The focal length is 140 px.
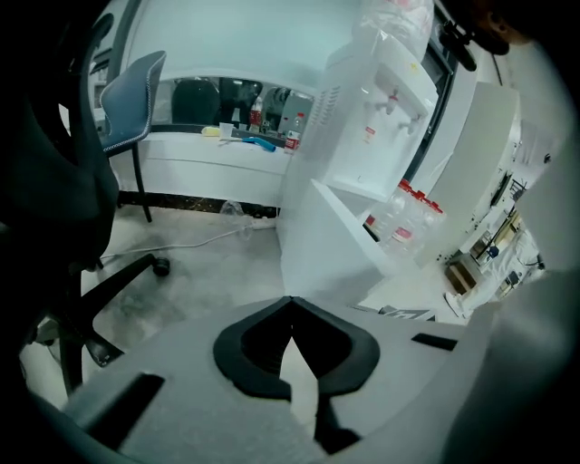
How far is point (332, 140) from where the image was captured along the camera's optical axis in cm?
30.3

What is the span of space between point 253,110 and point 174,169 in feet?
2.64

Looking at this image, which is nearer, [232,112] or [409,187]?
[409,187]

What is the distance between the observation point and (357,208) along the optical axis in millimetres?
521

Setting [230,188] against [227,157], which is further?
[230,188]

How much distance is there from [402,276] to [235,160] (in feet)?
4.15

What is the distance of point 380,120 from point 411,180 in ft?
4.26

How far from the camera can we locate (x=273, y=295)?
0.48 m

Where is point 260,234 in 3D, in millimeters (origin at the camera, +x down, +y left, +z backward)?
(26, 153, -705)

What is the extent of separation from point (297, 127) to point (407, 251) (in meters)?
1.24

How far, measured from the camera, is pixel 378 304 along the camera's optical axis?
0.57 metres

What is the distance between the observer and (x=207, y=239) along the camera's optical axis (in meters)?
0.57

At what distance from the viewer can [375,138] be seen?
0.999 ft

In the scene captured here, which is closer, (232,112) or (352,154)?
(352,154)

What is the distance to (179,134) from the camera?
1.827 feet

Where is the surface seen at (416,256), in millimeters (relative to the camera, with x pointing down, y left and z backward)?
(244, -1151, -969)

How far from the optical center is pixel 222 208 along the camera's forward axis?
62.5cm

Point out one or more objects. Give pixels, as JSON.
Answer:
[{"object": "open door", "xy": [322, 244]}, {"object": "white water dispenser", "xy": [381, 119]}]
